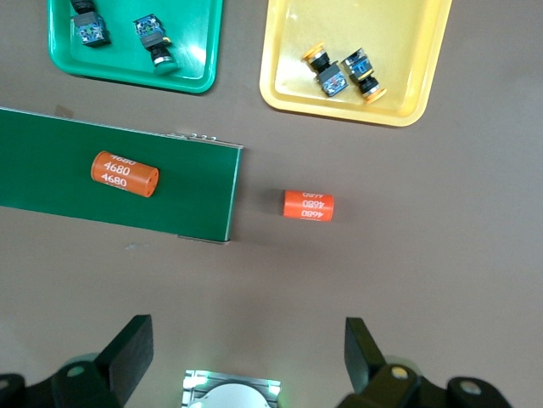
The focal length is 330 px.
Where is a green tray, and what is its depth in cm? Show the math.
Pixel: (191, 21)
Endpoints: (49, 46), (218, 46)
Span in pixels = 218 - 49 = 169 px
Actual span ≈ 25.7 cm
Depth = focal length × actual span / span in pixels = 330 × 25.7 / 169 = 50.2 cm
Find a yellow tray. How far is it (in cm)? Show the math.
Pixel: (399, 33)
Endpoints: (264, 44), (436, 64)
Span in pixels = √((436 - 264)² + (64 - 44)²) = 173 px
Actual span ≈ 26.4 cm
Depth = focal length × actual span / span in pixels = 330 × 26.4 / 173 = 50.4 cm
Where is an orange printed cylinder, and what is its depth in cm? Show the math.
Pixel: (114, 170)
Endpoints: (92, 163), (156, 184)
Span in pixels = √((156 - 92)² + (184 - 163)²) = 67 px
Actual span ≈ 9.6 cm
Depth = focal length × actual span / span in pixels = 330 × 9.6 / 67 = 47.3 cm
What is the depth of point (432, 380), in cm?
68.6
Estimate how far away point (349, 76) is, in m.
0.522
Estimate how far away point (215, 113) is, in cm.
54.4
